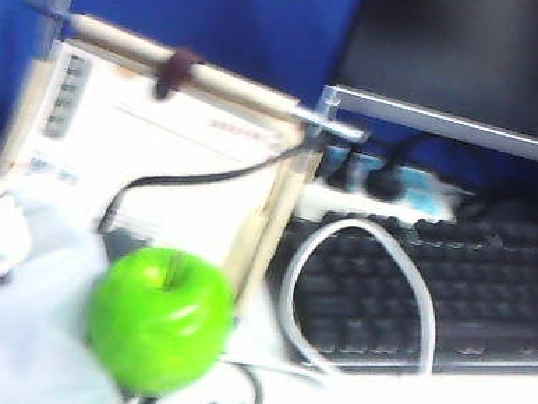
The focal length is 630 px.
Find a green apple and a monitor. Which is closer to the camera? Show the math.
Green apple: at (162, 303), depth ~ 33.8 cm
Monitor: at (537, 21), depth ~ 45.0 cm
Depths: 33.8 < 45.0
Closer: green apple
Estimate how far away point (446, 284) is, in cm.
49.2
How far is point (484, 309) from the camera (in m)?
0.482
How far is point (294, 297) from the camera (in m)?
0.445
